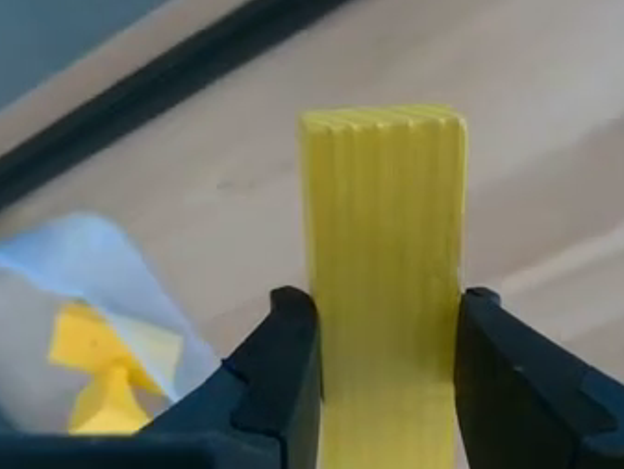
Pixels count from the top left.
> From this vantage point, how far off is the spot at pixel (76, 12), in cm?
91.5 cm
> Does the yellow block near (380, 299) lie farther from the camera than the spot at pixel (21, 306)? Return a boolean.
false
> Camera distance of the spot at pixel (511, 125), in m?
0.258 m
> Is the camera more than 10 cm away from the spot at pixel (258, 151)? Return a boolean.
true
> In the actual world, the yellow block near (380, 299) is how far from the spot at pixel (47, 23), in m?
0.985 m
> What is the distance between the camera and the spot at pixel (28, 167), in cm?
26.8 cm
